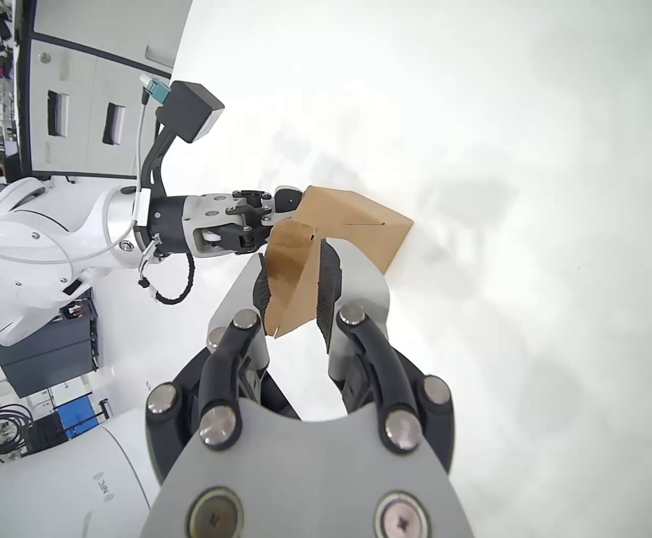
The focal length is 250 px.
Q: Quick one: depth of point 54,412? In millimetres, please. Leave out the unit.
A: 3532
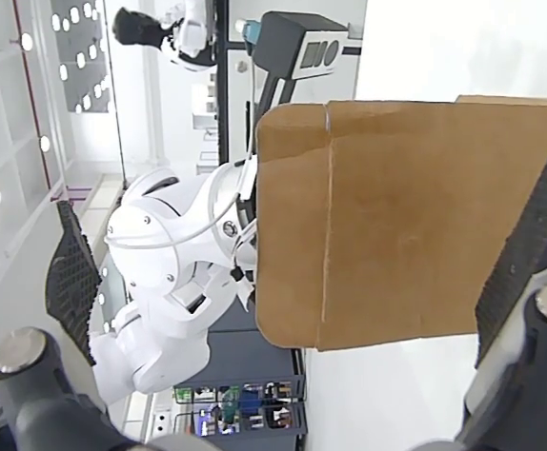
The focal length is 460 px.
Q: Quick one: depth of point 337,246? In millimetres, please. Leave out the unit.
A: 144
